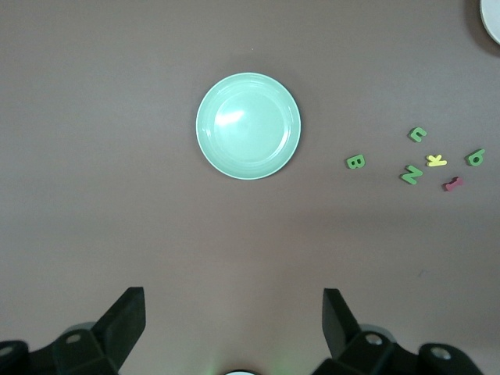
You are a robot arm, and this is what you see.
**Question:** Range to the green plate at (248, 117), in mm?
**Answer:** 590 millimetres.

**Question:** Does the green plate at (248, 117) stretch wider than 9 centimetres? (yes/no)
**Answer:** yes

